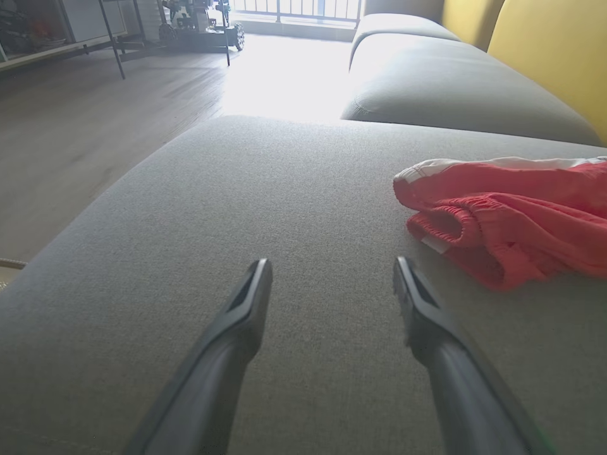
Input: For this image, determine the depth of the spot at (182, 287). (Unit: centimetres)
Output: 23.3 centimetres.
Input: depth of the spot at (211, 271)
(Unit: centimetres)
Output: 24.2 centimetres.
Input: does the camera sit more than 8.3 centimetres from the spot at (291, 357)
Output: Yes.
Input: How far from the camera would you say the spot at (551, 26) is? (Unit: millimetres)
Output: 805 millimetres.
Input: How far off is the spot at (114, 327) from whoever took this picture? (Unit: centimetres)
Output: 21.6 centimetres.
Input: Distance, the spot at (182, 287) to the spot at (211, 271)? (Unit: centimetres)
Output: 2.3 centimetres.
